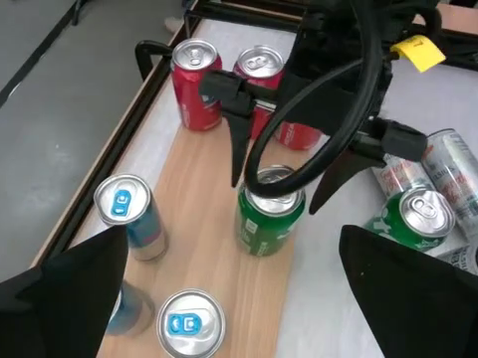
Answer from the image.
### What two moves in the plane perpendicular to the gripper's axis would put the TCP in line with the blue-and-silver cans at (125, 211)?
You'd move 7.7 centimetres to the left and 6.6 centimetres down.

